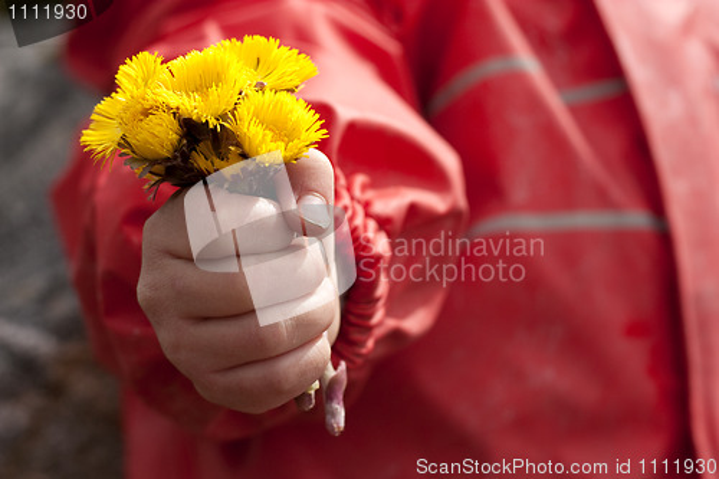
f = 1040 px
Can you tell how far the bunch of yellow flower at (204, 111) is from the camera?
Roughly 11in
